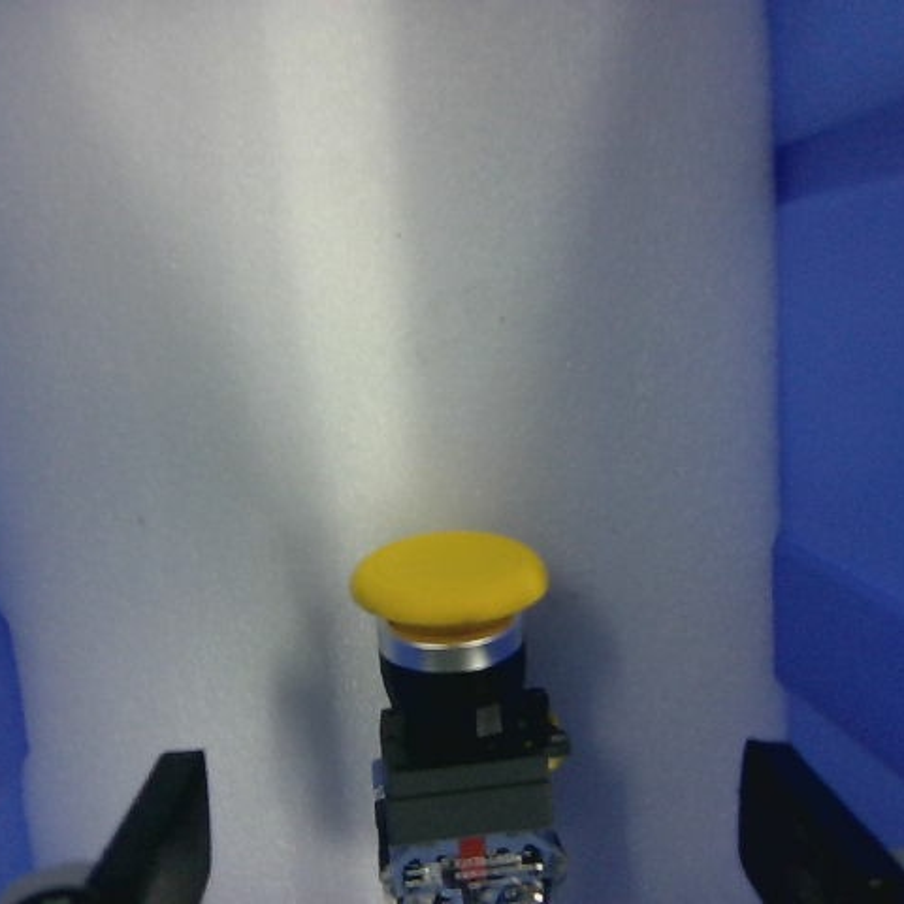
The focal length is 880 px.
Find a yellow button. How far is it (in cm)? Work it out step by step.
Location: (445, 582)
Edge pixels: (353, 593), (546, 569)
Apparent span = √((546 − 353)² + (593 − 569)²) = 194 px
Actual span ≈ 4.0 cm
Depth = focal length × actual span / apparent span = 880 × 4.0 / 194 = 18.1 cm
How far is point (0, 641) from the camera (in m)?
0.185
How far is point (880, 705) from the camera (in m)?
0.163
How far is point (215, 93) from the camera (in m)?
0.177
